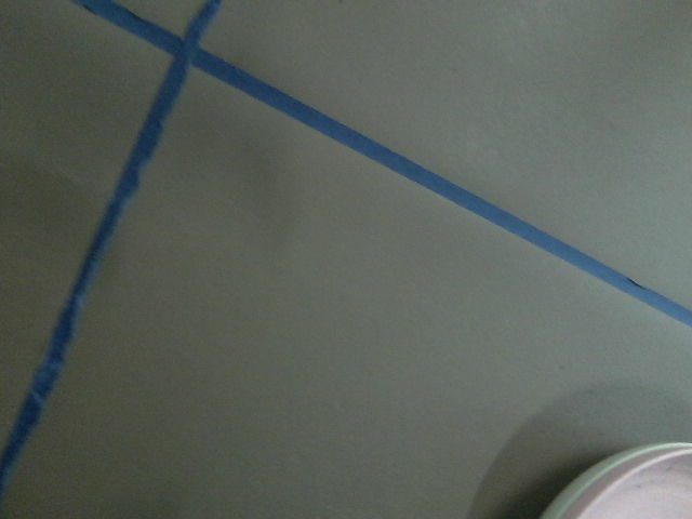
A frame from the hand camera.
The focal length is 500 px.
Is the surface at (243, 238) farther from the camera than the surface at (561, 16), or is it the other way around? the surface at (561, 16)
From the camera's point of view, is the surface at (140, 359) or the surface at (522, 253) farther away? the surface at (522, 253)
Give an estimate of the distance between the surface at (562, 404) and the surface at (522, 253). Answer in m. around 0.099 m
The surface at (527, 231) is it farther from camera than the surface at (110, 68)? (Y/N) Y
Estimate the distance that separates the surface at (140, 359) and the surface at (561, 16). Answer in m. around 0.317 m
